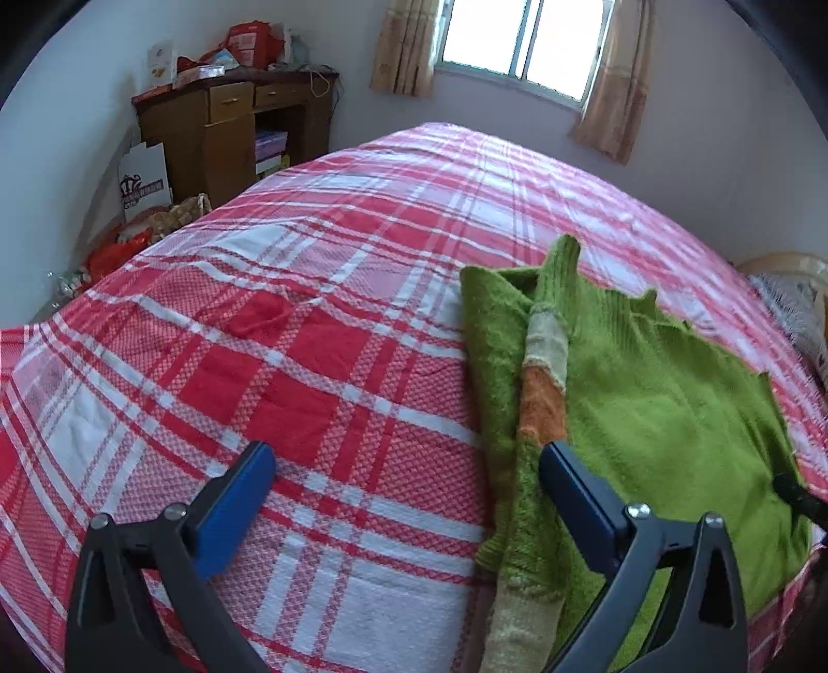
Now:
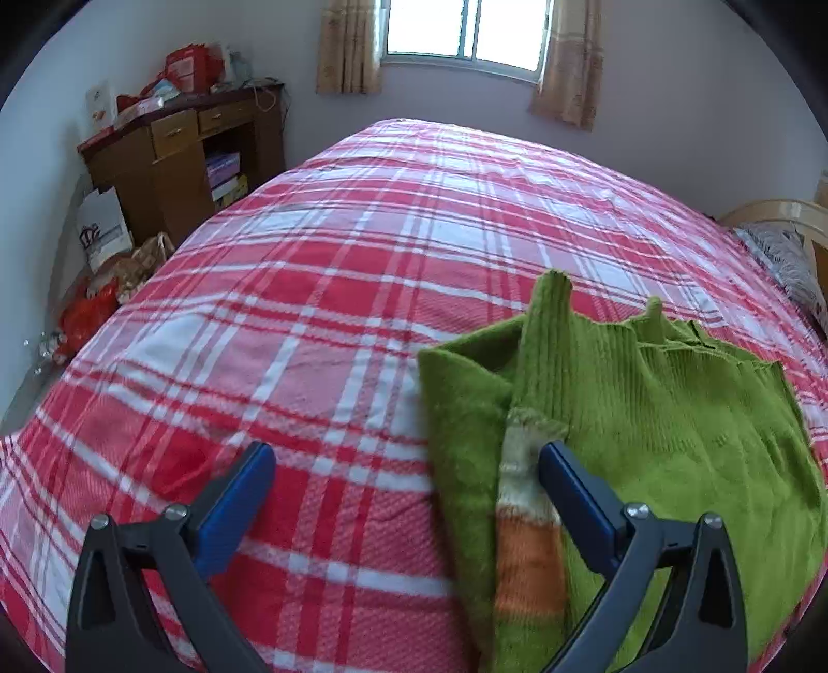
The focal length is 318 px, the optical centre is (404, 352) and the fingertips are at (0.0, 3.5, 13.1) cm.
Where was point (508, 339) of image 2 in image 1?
[529, 279]
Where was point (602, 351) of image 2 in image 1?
[599, 303]
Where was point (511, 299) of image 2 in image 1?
[531, 264]
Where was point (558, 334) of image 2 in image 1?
[567, 272]
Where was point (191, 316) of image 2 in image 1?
[275, 226]
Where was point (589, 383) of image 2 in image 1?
[588, 317]
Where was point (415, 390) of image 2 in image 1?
[454, 300]
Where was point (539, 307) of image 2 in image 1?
[555, 252]
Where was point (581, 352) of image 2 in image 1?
[583, 298]
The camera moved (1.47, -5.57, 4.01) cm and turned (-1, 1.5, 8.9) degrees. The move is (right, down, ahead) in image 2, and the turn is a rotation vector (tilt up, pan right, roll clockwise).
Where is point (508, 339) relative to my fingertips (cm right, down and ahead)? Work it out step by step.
In image 1: (529, 279)
Lens distortion: too large to triangulate
Depth by eye: about 15.0 cm
Right of the camera: about 5.2 cm
Down from the camera: about -0.6 cm
From the fingertips = (right, down, depth) - fingertips = (5.2, -0.6, 15.0) - (0.0, 3.5, 13.1) = (5.2, -4.1, 1.9) cm
If I closed now, would that point be between the fingertips? no
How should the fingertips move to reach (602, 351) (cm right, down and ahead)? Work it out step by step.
In image 1: (599, 303)
Lens distortion: too large to triangulate
Depth by eye: about 15.4 cm
Right of the camera: about 11.2 cm
Down from the camera: about 0.0 cm
From the fingertips = (right, down, depth) - fingertips = (11.2, 0.0, 15.4) - (0.0, 3.5, 13.1) = (11.2, -3.5, 2.3) cm
If I closed now, would that point be between the fingertips? no
